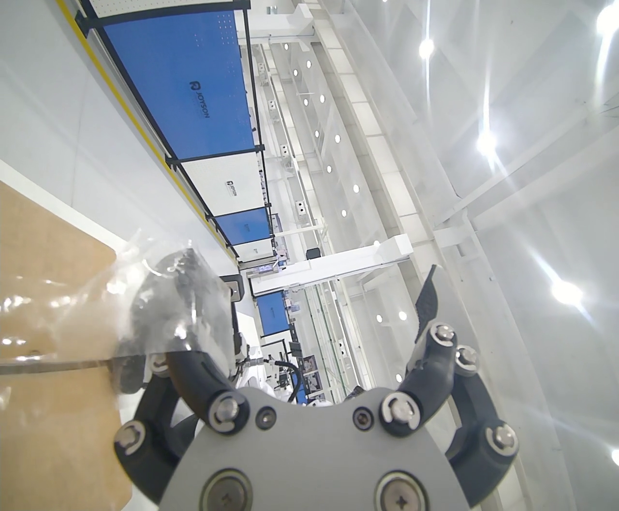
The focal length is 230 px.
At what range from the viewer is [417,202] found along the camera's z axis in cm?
536.5

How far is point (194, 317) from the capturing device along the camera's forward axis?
3.26 inches

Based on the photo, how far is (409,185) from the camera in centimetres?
543.0

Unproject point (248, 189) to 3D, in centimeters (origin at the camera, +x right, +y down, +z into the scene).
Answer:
(-96.9, -95.2, 329.8)

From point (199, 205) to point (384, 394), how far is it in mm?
3855

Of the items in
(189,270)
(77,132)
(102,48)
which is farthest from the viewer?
(102,48)

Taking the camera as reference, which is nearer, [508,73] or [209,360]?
[209,360]

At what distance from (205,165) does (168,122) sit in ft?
2.024

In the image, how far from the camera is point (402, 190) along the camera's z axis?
5.470 meters

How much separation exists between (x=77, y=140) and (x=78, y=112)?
0.198 meters

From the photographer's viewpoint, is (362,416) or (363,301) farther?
(363,301)

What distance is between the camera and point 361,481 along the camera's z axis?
0.048 m

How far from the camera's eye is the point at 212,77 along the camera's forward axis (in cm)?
189.5

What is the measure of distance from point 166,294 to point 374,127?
21.869 feet

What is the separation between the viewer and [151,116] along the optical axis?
6.691ft

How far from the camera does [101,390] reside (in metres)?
0.184

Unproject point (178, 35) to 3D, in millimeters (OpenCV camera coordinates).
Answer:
(-1003, -1600, 1551)

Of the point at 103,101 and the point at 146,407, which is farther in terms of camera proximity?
the point at 103,101

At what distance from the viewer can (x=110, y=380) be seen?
0.197 m

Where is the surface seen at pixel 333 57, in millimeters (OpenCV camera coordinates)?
(471, -5372, 6033)

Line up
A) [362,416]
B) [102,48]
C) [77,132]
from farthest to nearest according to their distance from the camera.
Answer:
[102,48] → [77,132] → [362,416]

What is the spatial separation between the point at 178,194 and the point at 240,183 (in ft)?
2.605

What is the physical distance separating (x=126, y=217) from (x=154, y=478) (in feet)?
6.906
